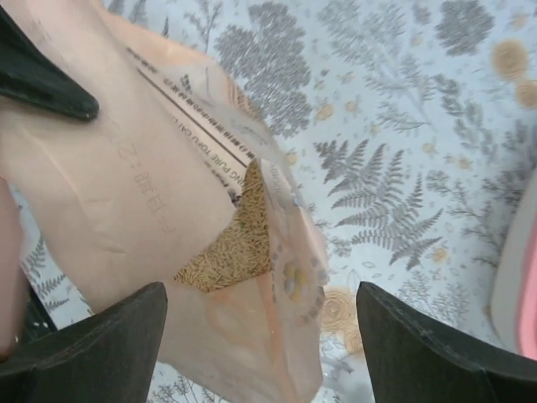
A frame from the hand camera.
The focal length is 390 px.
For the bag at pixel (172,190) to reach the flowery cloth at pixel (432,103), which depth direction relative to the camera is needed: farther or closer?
Farther
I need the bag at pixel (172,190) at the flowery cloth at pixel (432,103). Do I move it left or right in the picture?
Right
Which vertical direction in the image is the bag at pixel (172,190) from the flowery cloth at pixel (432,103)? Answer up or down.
Down
